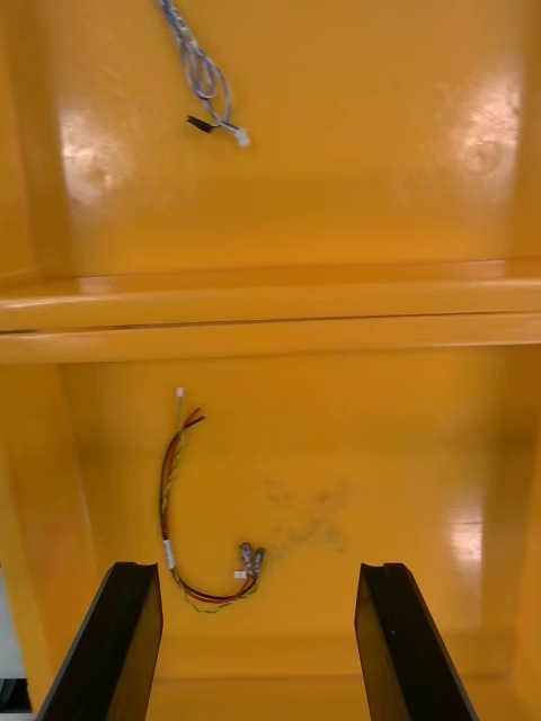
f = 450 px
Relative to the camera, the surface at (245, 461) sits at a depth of 0.29 metres.
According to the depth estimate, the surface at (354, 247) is 0.25 metres from the camera.
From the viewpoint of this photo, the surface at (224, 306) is 0.20 metres away.
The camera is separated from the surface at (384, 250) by 0.25 metres.
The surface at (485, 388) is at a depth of 0.27 metres.
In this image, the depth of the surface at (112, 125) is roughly 0.24 metres.
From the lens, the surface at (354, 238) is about 0.25 metres away.
